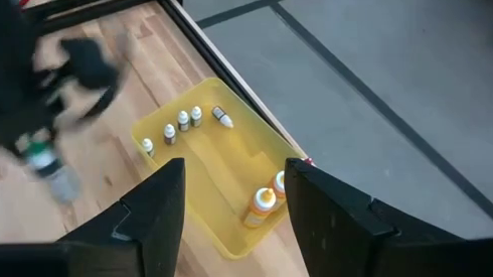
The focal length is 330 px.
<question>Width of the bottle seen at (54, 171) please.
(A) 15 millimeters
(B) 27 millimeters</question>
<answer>(B)</answer>
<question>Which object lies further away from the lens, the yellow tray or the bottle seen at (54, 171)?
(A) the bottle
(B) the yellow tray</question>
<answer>(B)</answer>
